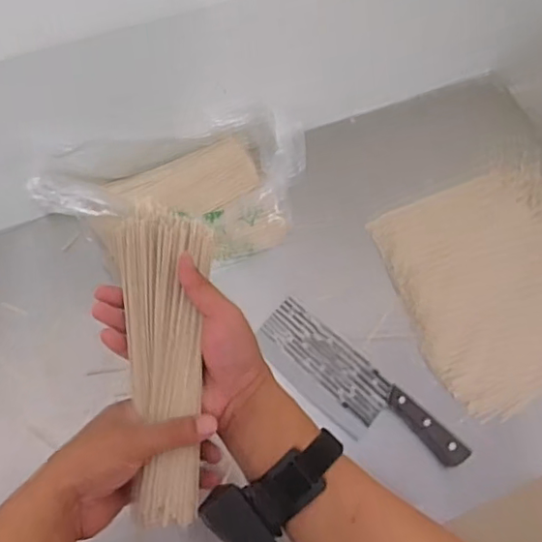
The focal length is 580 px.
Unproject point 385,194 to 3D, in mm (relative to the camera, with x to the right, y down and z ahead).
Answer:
(208, -142, 1084)

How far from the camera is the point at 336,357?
82.4cm

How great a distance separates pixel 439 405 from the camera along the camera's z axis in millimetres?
827

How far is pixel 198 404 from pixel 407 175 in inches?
28.34

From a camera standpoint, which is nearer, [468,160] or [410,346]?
[410,346]

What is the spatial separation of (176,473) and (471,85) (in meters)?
0.83

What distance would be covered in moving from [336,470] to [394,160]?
731 millimetres

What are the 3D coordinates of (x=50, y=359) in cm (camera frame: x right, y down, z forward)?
(-31.1, 12.5, 79.8)

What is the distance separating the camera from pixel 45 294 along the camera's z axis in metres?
0.82

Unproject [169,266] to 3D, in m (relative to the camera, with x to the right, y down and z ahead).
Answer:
(-0.088, -0.004, 0.497)

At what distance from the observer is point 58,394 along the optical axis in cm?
78.8

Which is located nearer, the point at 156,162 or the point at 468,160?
the point at 156,162

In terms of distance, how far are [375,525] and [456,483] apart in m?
0.41

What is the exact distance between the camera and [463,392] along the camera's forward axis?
0.82 metres

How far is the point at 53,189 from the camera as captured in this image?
65.7 cm

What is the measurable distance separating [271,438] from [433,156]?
0.72 metres

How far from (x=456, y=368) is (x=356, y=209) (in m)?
0.38

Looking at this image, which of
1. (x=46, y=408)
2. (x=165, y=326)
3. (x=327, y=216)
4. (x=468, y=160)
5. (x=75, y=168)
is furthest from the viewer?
(x=327, y=216)

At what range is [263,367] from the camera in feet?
1.58

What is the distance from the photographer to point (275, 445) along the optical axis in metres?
0.45

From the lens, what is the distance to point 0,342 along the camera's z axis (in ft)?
2.56

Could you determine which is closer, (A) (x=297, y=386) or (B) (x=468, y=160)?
(A) (x=297, y=386)

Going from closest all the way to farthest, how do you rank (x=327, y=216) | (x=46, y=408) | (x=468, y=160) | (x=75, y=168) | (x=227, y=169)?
(x=75, y=168), (x=46, y=408), (x=227, y=169), (x=468, y=160), (x=327, y=216)
